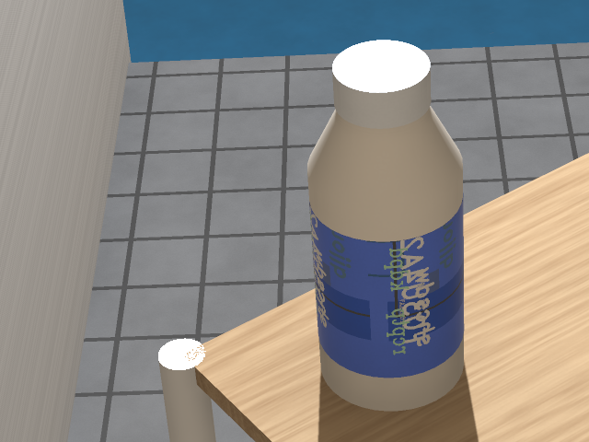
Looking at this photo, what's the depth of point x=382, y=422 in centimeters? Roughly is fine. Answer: 60
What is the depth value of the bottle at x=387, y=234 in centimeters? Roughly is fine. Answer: 56
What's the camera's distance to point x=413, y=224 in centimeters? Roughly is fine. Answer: 56
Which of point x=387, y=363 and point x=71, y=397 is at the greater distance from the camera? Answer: point x=71, y=397
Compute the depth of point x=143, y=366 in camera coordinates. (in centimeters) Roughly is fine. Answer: 110
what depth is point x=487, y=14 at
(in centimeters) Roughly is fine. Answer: 285
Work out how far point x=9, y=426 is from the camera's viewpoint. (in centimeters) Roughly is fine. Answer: 89
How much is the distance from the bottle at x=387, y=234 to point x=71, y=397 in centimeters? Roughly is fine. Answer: 54
